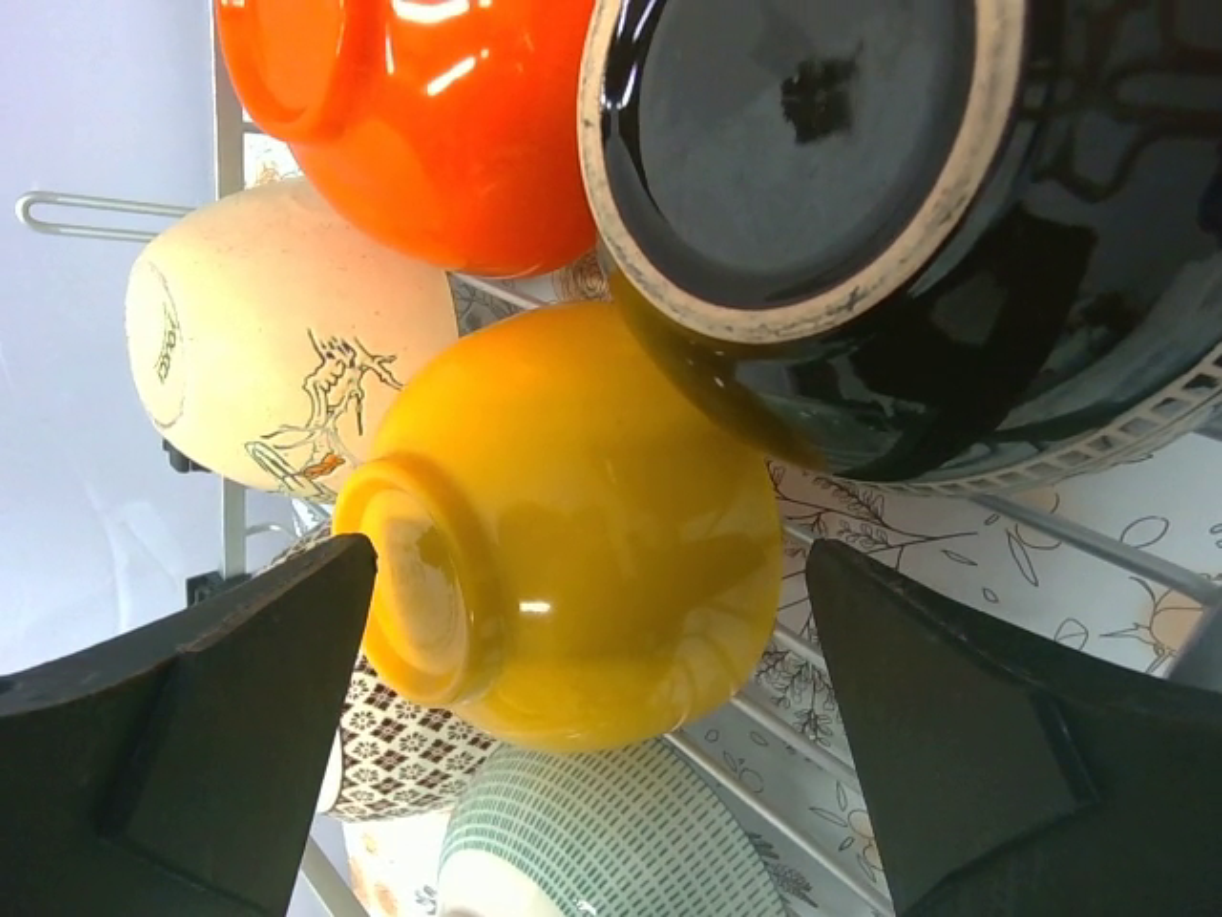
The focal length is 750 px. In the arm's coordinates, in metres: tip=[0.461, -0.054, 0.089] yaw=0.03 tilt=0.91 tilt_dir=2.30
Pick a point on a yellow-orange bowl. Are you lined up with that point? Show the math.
Yellow-orange bowl: pixel (611, 478)
Going straight down, the gripper lands at: (589, 556)
Error right in the picture ≈ 0.009 m
Error up in the picture ≈ 0.018 m
Picture right, in the arm's axes = (cos(yaw), sin(yaw)) = (cos(0.03), sin(0.03)) = (1.000, 0.030)
Picture up, in the arm's axes = (-sin(yaw), cos(yaw)) = (-0.030, 1.000)
Move = error right × picture right + error up × picture up = 0.009 × (1.000, 0.030) + 0.018 × (-0.030, 1.000) = (0.008, 0.018) m
Target = tip + move = (0.461, -0.054) + (0.008, 0.018) = (0.469, -0.036) m
Distance to move = √(0.008² + 0.018²) = 0.01970 m
Lined up (within 0.02 m)? 0.01970 < 0.02, so yes
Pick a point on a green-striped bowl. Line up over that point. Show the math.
Green-striped bowl: pixel (592, 841)
Going straight down, the gripper lands at: (589, 556)
Error right in the picture ≈ -0.004 m
Error up in the picture ≈ -0.073 m
Picture right, in the arm's axes = (cos(yaw), sin(yaw)) = (cos(0.03), sin(0.03)) = (1.000, 0.030)
Picture up, in the arm's axes = (-sin(yaw), cos(yaw)) = (-0.030, 1.000)
Move = error right × picture right + error up × picture up = -0.004 × (1.000, 0.030) + (-0.073) × (-0.030, 1.000) = (-0.002, -0.073) m
Target = tip + move = (0.461, -0.054) + (-0.002, -0.073) = (0.459, -0.127) m
Distance to move = √((-0.002)² + (-0.073)²) = 0.073 m
Lined up before moving (within 0.02 m)? 0.073 ≥ 0.02, so no
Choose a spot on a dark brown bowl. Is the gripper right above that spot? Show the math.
Dark brown bowl: pixel (860, 211)
Going straight down, the gripper lands at: (589, 556)
Error right in the picture ≈ 0.062 m
Error up in the picture ≈ 0.059 m
Picture right, in the arm's axes = (cos(yaw), sin(yaw)) = (cos(0.03), sin(0.03)) = (1.000, 0.030)
Picture up, in the arm's axes = (-sin(yaw), cos(yaw)) = (-0.030, 1.000)
Move = error right × picture right + error up × picture up = 0.062 × (1.000, 0.030) + 0.059 × (-0.030, 1.000) = (0.060, 0.061) m
Target = tip + move = (0.461, -0.054) + (0.060, 0.061) = (0.521, 0.007) m
Distance to move = √(0.060² + 0.061²) = 0.086 m
Lined up (within 0.02 m)? 0.086 ≥ 0.02, so no
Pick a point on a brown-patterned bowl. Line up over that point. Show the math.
Brown-patterned bowl: pixel (411, 736)
Going straight down, the gripper lands at: (589, 556)
Error right in the picture ≈ -0.078 m
Error up in the picture ≈ -0.079 m
Picture right, in the arm's axes = (cos(yaw), sin(yaw)) = (cos(0.03), sin(0.03)) = (1.000, 0.030)
Picture up, in the arm's axes = (-sin(yaw), cos(yaw)) = (-0.030, 1.000)
Move = error right × picture right + error up × picture up = -0.078 × (1.000, 0.030) + (-0.079) × (-0.030, 1.000) = (-0.076, -0.081) m
Target = tip + move = (0.461, -0.054) + (-0.076, -0.081) = (0.385, -0.135) m
Distance to move = √((-0.076)² + (-0.081)²) = 0.111 m
Lined up before moving (within 0.02 m)? 0.111 ≥ 0.02, so no
